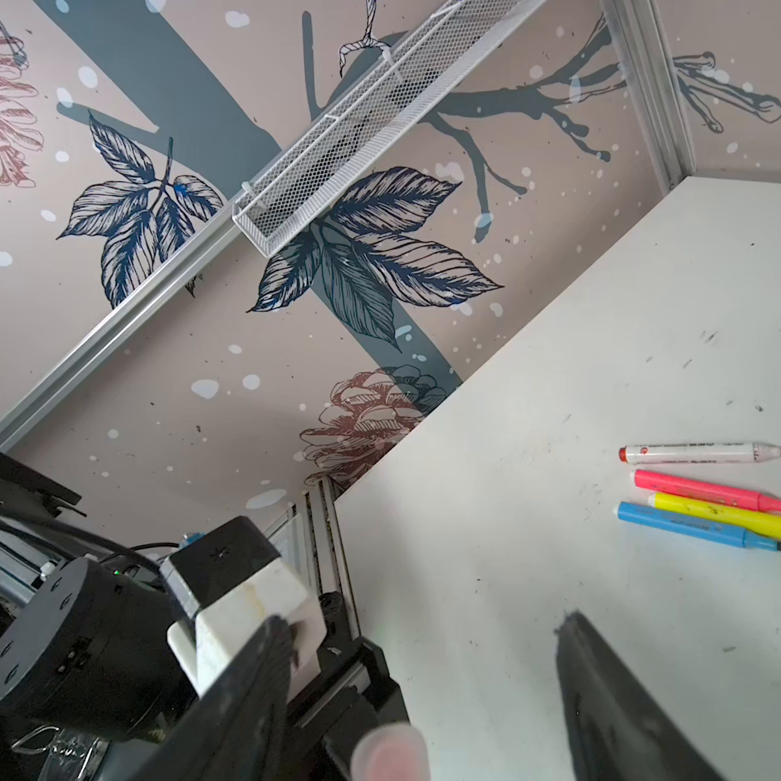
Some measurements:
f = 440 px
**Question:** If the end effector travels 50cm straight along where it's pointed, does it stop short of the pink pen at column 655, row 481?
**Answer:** no

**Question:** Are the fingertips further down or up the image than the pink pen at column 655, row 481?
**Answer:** The fingertips are further down in the image.

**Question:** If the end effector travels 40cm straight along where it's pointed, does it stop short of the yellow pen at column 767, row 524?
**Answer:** no

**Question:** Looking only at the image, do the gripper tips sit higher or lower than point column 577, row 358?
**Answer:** In the image, the gripper tips appear lower than point column 577, row 358.

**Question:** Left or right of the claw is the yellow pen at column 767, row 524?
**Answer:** Going by the photo, right.

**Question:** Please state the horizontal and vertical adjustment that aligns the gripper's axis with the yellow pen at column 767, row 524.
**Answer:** Go 25.4cm to the right and 14.4cm down.

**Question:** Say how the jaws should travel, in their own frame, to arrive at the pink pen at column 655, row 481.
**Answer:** Shift 20.7cm to the right, 16.0cm down and 24.7cm forward.

